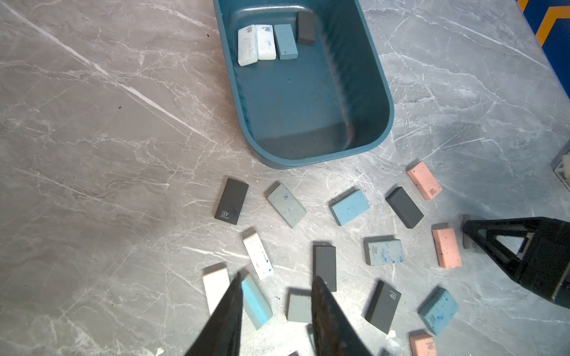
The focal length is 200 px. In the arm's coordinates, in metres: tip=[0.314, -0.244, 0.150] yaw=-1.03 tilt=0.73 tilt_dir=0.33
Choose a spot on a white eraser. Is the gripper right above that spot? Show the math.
White eraser: pixel (248, 32)
Going straight down, the gripper lands at: (258, 254)
Offset right in the picture ≈ -0.018 m
Offset up in the picture ≈ 0.254 m
Picture right, in the arm's axes = (cos(yaw), sin(yaw)) = (cos(-1.03), sin(-1.03)) = (0.515, -0.857)
Picture up, in the arm's axes = (-sin(yaw), cos(yaw)) = (0.857, 0.515)
Move = offset right · picture right + offset up · picture up = -0.018 · (0.515, -0.857) + 0.254 · (0.857, 0.515) = (0.208, 0.146) m
Target = tip + move = (0.314, -0.244) + (0.208, 0.146) = (0.522, -0.098) m
Length of the move = √(0.208² + 0.146²) = 0.254 m
Lined up (within 0.02 m)? 0.254 ≥ 0.02, so no
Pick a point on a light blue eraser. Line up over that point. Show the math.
Light blue eraser: pixel (286, 43)
Going straight down, the gripper lands at: (258, 254)
Offset right in the picture ≈ 0.032 m
Offset up in the picture ≈ 0.250 m
Picture right, in the arm's axes = (cos(yaw), sin(yaw)) = (cos(-1.03), sin(-1.03)) = (0.515, -0.857)
Picture up, in the arm's axes = (-sin(yaw), cos(yaw)) = (0.857, 0.515)
Move = offset right · picture right + offset up · picture up = 0.032 · (0.515, -0.857) + 0.250 · (0.857, 0.515) = (0.231, 0.101) m
Target = tip + move = (0.314, -0.244) + (0.231, 0.101) = (0.545, -0.143) m
Length of the move = √(0.231² + 0.101²) = 0.252 m
Lined up before moving (within 0.02 m)? 0.252 ≥ 0.02, so no
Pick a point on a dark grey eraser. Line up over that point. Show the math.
Dark grey eraser: pixel (398, 199)
Going straight down, the gripper lands at: (258, 254)
Offset right in the picture ≈ 0.178 m
Offset up in the picture ≈ 0.058 m
Picture right, in the arm's axes = (cos(yaw), sin(yaw)) = (cos(-1.03), sin(-1.03)) = (0.515, -0.857)
Picture up, in the arm's axes = (-sin(yaw), cos(yaw)) = (0.857, 0.515)
Move = offset right · picture right + offset up · picture up = 0.178 · (0.515, -0.857) + 0.058 · (0.857, 0.515) = (0.141, -0.123) m
Target = tip + move = (0.314, -0.244) + (0.141, -0.123) = (0.455, -0.367) m
Length of the move = √(0.141² + (-0.123)²) = 0.187 m
Lined up before moving (within 0.02 m)? 0.187 ≥ 0.02, so no
